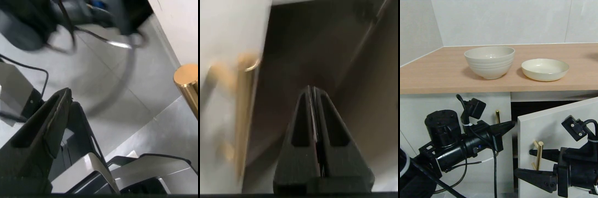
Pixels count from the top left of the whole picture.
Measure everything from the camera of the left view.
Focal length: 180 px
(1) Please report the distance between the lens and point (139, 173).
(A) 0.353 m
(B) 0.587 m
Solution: (B) 0.587 m
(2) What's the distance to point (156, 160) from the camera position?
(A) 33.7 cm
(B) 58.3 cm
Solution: (B) 58.3 cm
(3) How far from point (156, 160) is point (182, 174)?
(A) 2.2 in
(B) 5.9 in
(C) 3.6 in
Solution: (C) 3.6 in
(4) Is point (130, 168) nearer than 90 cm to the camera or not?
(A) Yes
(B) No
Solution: (A) Yes
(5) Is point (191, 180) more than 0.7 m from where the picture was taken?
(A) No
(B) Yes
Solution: (A) No
